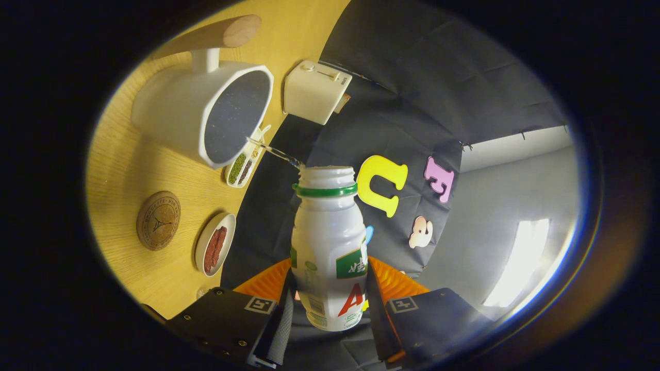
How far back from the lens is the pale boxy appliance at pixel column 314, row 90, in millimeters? 425mm
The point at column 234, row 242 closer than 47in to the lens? yep
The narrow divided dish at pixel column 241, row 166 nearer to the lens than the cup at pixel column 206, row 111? nope
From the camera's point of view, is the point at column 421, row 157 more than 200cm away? nope
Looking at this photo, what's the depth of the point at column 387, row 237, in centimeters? 95.6cm
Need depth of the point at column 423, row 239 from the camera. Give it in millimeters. 1074mm
